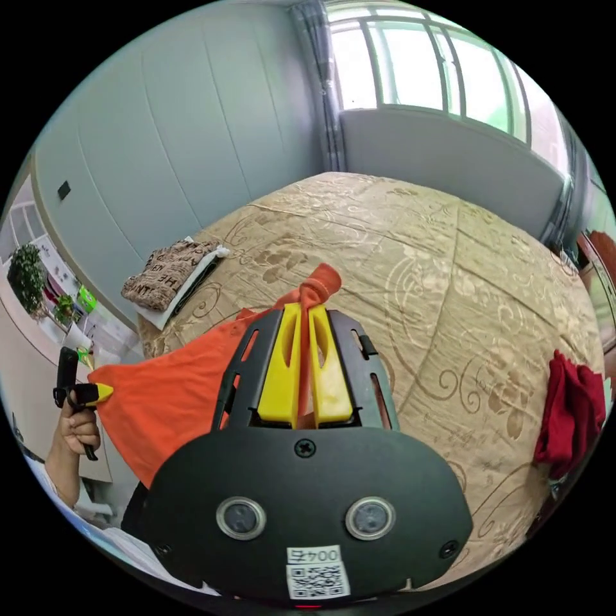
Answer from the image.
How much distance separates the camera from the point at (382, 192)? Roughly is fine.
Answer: 106 centimetres
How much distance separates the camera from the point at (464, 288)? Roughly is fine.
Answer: 49 centimetres
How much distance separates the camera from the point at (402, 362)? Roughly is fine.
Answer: 40 centimetres
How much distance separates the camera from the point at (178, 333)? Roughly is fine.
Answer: 55 centimetres
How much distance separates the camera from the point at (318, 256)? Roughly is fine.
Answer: 68 centimetres
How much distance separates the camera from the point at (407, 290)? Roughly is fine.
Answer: 53 centimetres
